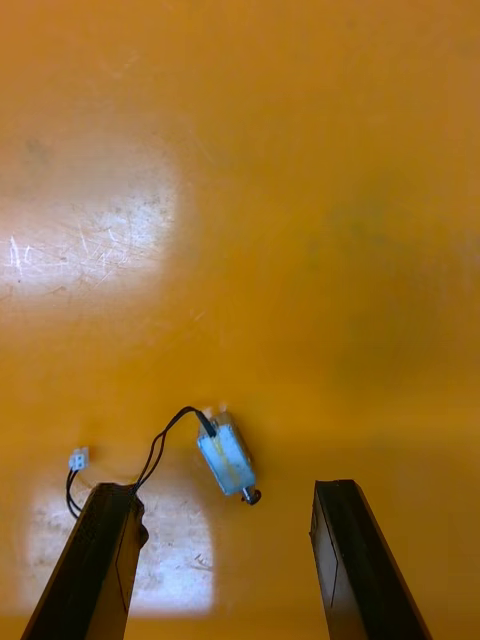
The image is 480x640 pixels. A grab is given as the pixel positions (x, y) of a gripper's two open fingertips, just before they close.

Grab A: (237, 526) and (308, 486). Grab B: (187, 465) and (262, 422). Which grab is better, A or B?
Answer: B

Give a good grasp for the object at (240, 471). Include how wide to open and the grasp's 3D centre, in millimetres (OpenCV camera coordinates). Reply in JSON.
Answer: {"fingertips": [[182, 474], [279, 431]], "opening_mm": 34, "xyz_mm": [0, 45, 123]}

